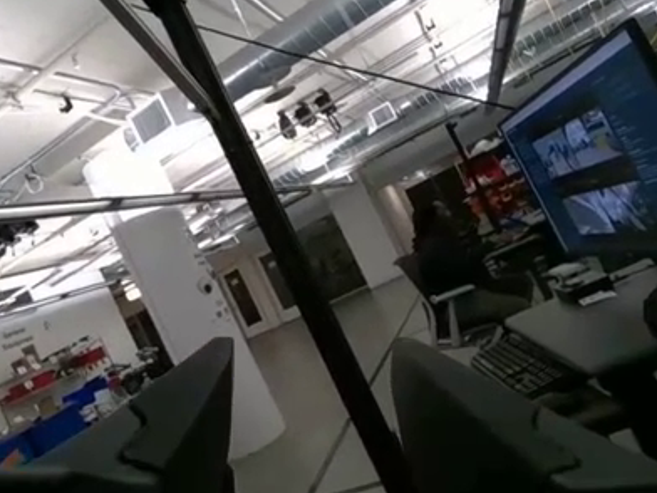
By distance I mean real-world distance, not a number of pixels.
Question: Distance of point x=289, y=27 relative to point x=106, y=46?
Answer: 127 cm.

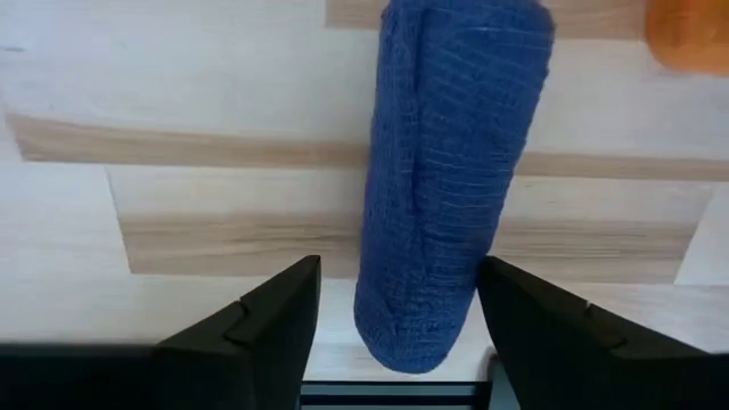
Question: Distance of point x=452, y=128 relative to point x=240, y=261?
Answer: 9 cm.

